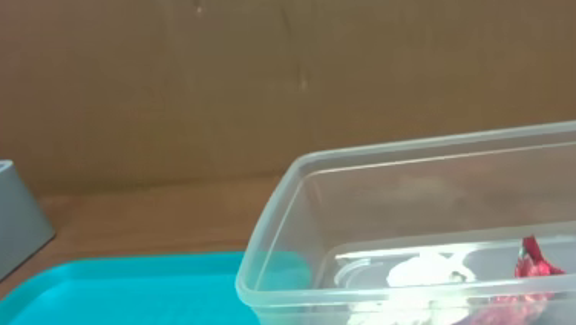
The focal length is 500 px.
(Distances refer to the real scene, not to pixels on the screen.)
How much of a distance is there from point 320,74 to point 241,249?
0.228m

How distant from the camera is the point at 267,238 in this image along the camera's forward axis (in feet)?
1.040

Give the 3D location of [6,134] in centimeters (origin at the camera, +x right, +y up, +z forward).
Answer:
(-39.5, 3.9, 75.1)

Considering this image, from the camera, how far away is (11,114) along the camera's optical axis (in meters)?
0.733

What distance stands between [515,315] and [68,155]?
669 millimetres

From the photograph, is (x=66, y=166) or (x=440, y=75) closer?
(x=440, y=75)

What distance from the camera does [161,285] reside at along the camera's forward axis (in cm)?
47.8

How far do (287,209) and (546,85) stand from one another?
361mm

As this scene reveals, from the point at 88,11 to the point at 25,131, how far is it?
217mm

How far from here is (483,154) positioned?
377 millimetres

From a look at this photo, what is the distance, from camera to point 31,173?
2.541 ft

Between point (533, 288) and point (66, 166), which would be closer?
point (533, 288)

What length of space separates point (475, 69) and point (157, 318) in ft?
1.373

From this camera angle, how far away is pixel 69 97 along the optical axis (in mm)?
697

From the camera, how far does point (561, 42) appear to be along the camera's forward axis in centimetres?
51.4

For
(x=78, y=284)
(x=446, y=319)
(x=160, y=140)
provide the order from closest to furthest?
(x=446, y=319), (x=78, y=284), (x=160, y=140)

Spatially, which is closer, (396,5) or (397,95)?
(396,5)

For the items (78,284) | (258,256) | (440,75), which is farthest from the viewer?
(440,75)

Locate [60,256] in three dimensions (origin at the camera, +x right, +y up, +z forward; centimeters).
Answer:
(-25.7, -10.8, 59.3)

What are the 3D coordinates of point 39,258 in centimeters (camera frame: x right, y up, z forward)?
(-28.5, -11.1, 60.2)

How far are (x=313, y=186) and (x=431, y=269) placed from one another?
118mm

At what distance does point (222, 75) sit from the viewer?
2.060ft

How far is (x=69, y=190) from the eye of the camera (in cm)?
77.2
